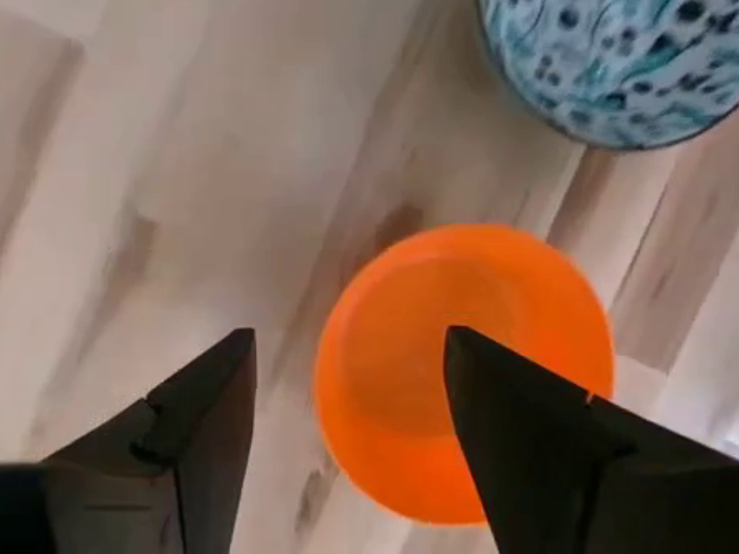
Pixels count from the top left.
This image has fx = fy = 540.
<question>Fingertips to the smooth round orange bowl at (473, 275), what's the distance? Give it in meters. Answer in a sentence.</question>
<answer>The gap from the gripper tips to the smooth round orange bowl at (473, 275) is around 0.148 meters.</answer>
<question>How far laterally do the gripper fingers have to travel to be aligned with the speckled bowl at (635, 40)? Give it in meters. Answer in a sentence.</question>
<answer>The arm's lateral step to align the jaws with the speckled bowl at (635, 40) is 0.135 meters to the right.</answer>
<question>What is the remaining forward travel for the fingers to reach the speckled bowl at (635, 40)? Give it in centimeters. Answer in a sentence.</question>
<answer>The along-axis distance from the fingertips to the speckled bowl at (635, 40) works out to 15.6 centimeters.</answer>
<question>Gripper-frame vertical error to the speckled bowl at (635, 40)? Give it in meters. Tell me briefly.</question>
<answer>You'd move 0.063 meters up.</answer>
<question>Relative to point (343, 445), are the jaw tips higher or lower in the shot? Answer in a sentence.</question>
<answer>In the shot, the jaw tips appear higher than point (343, 445).</answer>
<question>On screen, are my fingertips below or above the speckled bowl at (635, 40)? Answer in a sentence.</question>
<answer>In the image, the fingertips are below the speckled bowl at (635, 40).</answer>
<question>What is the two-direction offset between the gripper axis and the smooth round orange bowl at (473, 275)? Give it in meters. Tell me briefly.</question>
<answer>Shift 0.066 meters to the right and 0.036 meters down.</answer>
